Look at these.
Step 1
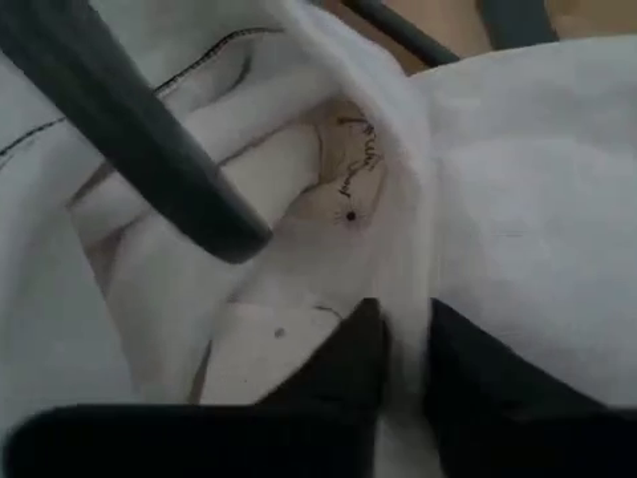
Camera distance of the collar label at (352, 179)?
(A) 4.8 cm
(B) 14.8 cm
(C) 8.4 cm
B

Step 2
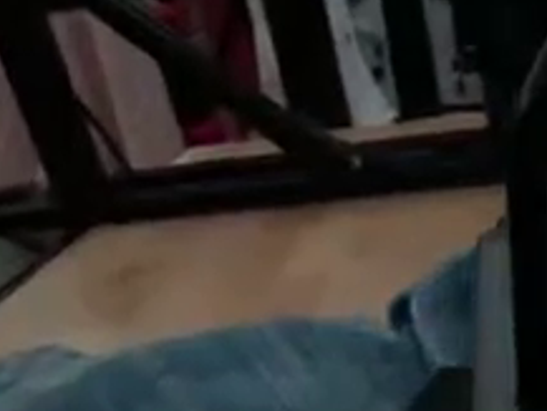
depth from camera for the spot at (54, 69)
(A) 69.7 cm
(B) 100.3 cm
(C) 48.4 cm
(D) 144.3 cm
A

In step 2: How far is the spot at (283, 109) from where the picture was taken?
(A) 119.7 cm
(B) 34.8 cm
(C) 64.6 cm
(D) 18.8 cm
C

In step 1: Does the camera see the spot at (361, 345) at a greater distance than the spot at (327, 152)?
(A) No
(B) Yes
A

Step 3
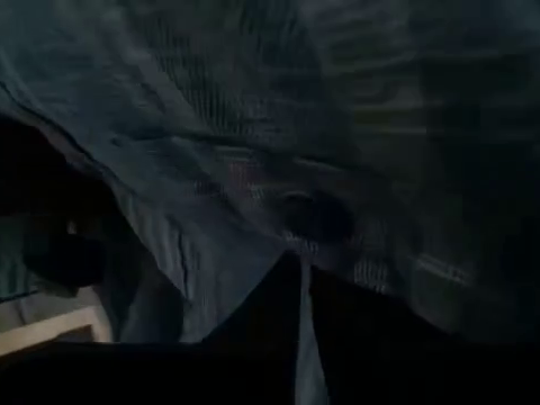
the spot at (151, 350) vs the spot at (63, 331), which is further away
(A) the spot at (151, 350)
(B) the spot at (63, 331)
B

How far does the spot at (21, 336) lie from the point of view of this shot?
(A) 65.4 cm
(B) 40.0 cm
A

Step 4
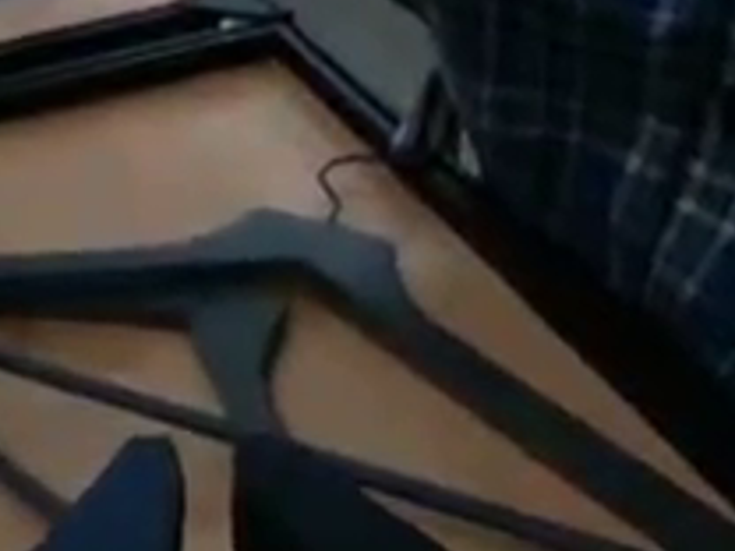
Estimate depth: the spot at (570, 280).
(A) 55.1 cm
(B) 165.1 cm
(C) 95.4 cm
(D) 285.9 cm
A

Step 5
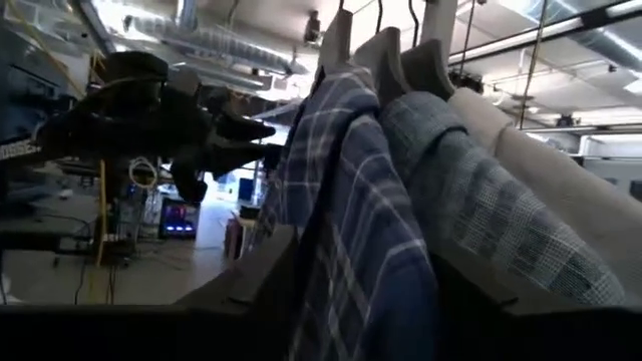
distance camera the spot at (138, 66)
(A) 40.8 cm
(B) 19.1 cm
A

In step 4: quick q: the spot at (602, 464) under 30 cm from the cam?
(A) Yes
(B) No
B

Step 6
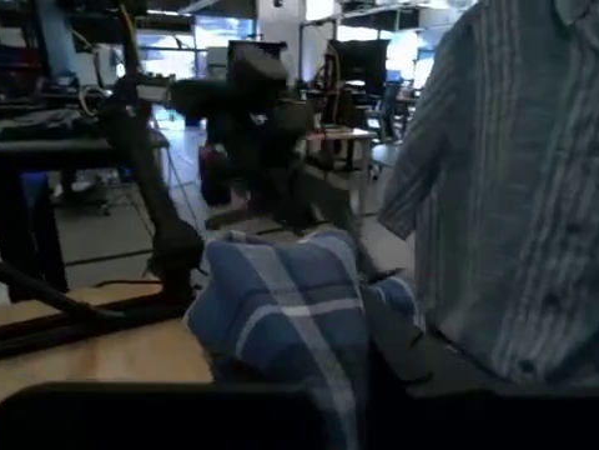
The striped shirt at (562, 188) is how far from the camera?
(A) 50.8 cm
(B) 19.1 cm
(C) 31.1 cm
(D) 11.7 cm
A

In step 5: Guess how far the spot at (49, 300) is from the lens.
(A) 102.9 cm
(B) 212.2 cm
B

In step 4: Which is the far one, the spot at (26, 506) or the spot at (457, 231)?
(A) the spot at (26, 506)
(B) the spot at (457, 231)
B

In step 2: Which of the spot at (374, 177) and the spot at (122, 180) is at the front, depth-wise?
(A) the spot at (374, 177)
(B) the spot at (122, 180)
A

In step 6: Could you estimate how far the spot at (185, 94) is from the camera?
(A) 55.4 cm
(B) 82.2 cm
A

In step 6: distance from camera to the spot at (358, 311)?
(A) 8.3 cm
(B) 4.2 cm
A

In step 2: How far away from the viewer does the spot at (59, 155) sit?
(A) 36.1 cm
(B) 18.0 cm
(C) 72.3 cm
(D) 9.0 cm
C

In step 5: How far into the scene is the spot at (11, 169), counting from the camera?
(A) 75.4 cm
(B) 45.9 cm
B

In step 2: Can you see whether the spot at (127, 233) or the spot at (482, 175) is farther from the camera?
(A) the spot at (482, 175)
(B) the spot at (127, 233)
B

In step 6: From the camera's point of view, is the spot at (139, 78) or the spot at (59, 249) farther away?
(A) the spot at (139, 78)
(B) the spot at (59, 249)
B

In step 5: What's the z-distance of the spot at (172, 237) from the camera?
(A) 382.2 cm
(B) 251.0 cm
A

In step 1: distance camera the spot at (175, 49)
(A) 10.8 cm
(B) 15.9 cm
B

